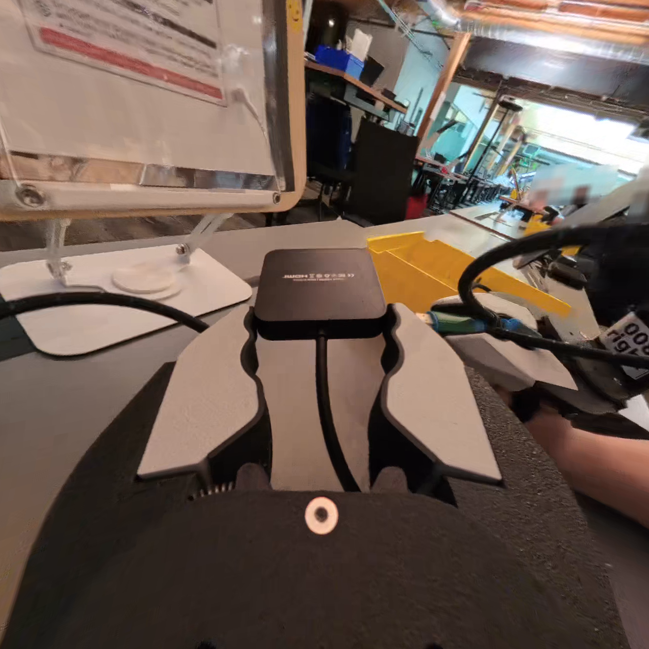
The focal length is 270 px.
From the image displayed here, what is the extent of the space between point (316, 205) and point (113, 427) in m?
3.36

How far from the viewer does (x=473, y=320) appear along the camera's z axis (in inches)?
6.67

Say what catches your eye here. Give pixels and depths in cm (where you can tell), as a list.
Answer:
- grey table (52,404): 20.3 cm
- green plug (453,321): 16.5 cm
- black square HDMI switch (316,281): 13.4 cm
- tilted document stand (140,105): 19.4 cm
- black cable (105,302)
- yellow bin (439,267): 53.7 cm

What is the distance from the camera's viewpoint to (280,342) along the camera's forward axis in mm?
326

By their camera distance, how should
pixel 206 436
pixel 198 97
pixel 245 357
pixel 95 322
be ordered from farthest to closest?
pixel 95 322 > pixel 198 97 > pixel 245 357 > pixel 206 436

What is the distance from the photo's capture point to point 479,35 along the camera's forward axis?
4449mm

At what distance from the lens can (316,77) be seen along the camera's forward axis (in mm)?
2000

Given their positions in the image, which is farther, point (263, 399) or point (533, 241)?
point (533, 241)

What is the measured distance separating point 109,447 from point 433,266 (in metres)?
0.57

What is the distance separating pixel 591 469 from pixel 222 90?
1.584 ft

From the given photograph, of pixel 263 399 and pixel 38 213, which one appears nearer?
pixel 263 399

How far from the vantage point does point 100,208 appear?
18.1cm

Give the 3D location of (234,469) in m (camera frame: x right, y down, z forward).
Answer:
(-0.022, 0.036, 0.068)

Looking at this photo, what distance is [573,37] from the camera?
12.703ft

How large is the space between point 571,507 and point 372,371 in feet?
0.92

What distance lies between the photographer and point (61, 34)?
157 mm

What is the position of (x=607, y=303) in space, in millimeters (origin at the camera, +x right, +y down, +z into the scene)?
(1692, -124, 1626)

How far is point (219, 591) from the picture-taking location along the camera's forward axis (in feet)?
0.13
